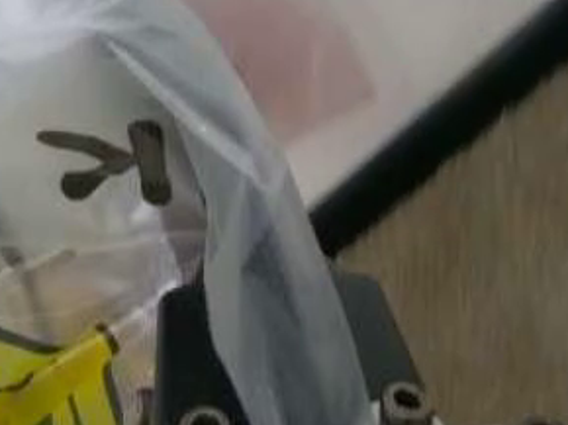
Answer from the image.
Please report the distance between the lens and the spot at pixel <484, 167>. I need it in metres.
Looks like 0.533 metres.
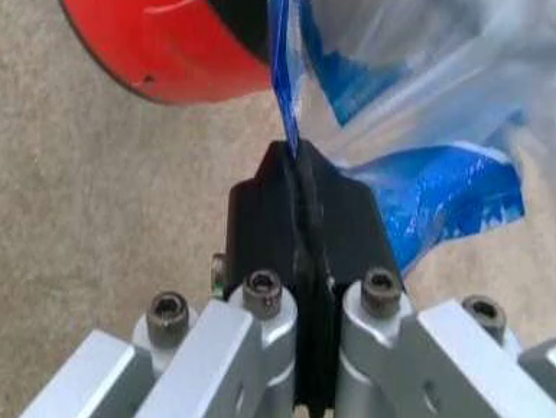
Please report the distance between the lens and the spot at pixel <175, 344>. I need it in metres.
Looks like 0.090 metres.
